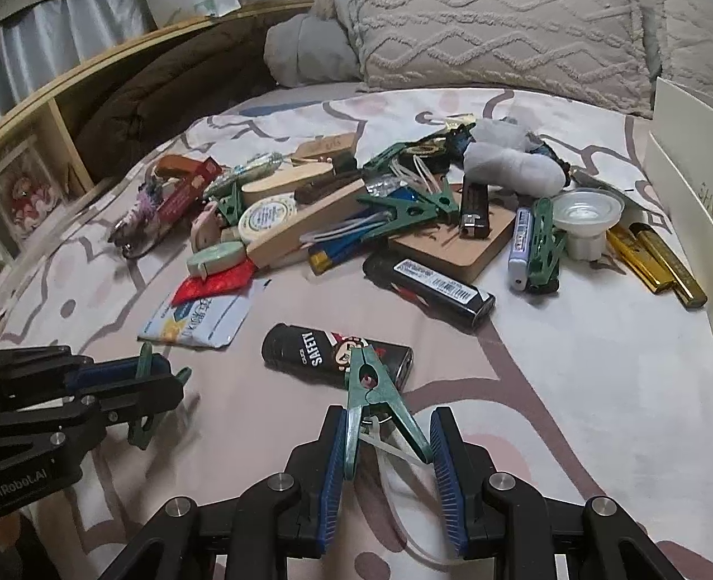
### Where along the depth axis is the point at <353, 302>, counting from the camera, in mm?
201mm

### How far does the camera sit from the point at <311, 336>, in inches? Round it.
7in

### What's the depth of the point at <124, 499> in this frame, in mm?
127mm

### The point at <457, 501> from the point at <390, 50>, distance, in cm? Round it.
80cm

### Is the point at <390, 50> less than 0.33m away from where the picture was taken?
nope

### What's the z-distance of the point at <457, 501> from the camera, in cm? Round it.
7cm

